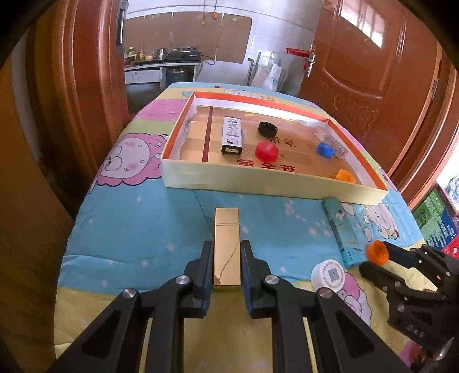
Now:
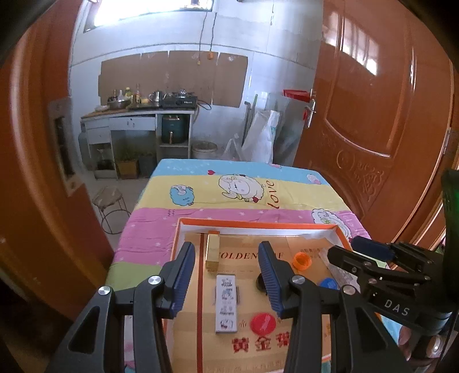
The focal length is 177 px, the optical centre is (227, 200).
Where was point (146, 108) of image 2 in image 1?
[151, 62]
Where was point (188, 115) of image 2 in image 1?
[192, 67]
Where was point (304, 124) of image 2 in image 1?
[304, 74]
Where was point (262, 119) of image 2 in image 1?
[265, 72]
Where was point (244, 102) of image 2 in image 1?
[247, 59]
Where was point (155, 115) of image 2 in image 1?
[160, 68]
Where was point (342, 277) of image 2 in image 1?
[336, 145]
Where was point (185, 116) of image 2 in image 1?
[189, 69]
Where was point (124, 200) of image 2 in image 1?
hidden
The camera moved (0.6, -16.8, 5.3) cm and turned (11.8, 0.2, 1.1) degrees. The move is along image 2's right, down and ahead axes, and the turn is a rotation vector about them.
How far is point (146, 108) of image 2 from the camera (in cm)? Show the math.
Same point in image 1: (151, 62)
Lens distortion: too large to triangulate
Estimated depth ≈ 133.3 cm
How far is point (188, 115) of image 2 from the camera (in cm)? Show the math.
Same point in image 1: (192, 67)
Lens distortion: too large to triangulate
Estimated depth ≈ 149.1 cm
